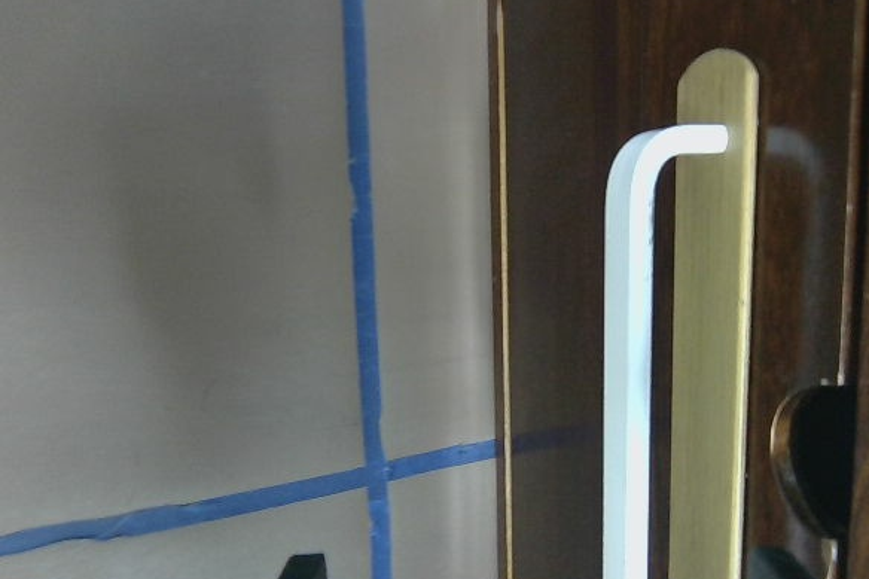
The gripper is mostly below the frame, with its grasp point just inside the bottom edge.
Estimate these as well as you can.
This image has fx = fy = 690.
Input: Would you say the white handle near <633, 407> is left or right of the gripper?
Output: Should be right.
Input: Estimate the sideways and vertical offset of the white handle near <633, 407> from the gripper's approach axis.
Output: It's 2.9 cm right and 3.0 cm up in the gripper's frame.
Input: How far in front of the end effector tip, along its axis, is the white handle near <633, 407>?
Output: Looks like 3.3 cm.
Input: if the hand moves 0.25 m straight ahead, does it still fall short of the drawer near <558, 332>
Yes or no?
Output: no
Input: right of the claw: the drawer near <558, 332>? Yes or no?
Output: yes
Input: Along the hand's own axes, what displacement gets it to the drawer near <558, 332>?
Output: Measured from the fingertips in the gripper's frame, the drawer near <558, 332> lies 2.0 cm right, 3.6 cm up and 13.6 cm forward.
